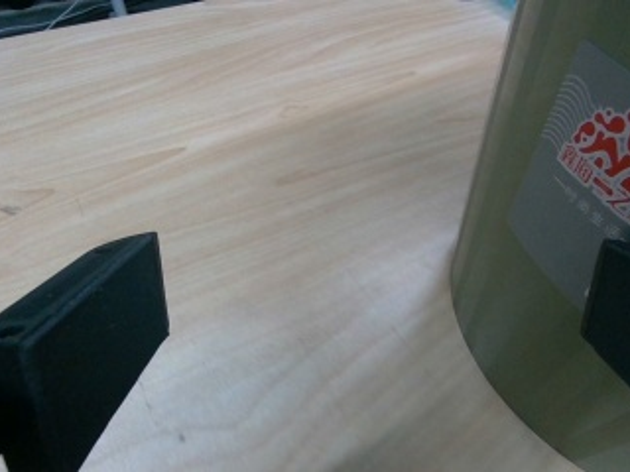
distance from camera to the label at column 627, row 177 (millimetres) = 78
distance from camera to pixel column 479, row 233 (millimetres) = 151
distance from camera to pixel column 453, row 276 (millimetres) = 186
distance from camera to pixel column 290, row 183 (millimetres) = 237
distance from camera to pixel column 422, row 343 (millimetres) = 176
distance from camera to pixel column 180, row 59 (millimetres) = 323
